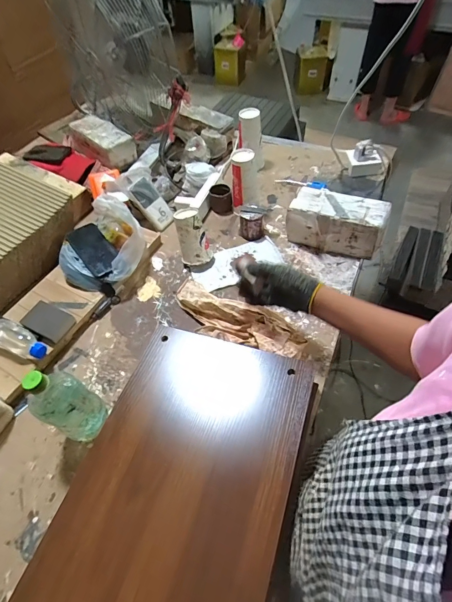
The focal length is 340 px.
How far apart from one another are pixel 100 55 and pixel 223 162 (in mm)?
508

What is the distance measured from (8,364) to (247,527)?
0.569 meters

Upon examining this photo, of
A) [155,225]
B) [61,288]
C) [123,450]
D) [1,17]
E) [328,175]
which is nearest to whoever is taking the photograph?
[123,450]

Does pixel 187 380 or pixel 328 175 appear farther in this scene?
pixel 328 175

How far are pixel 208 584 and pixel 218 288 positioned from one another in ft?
1.852

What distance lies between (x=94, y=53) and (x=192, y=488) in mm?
1190

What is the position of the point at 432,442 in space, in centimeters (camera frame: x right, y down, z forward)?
(14.5, 9.9, 23.8)

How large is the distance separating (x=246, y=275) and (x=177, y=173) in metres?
0.651

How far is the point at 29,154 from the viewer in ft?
3.742

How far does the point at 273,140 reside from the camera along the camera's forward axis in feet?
4.000

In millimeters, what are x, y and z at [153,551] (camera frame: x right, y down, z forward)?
(-97, 336, 456)

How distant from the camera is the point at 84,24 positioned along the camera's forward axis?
3.279ft

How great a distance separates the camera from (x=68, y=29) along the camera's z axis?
1.049 metres

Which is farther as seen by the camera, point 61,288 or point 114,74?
point 114,74

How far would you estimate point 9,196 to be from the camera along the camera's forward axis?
2.963 ft

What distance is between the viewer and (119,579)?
0.439 metres

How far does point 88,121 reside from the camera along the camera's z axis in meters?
1.176

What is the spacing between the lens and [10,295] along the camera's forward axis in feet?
2.776

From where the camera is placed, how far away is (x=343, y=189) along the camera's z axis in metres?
1.014

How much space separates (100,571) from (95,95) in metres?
1.306

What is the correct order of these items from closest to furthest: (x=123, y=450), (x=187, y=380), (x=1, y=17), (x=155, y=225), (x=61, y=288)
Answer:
(x=123, y=450) < (x=187, y=380) < (x=61, y=288) < (x=155, y=225) < (x=1, y=17)

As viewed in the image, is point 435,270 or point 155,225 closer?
point 155,225

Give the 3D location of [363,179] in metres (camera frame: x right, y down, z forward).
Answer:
(0.424, -0.374, 1.049)
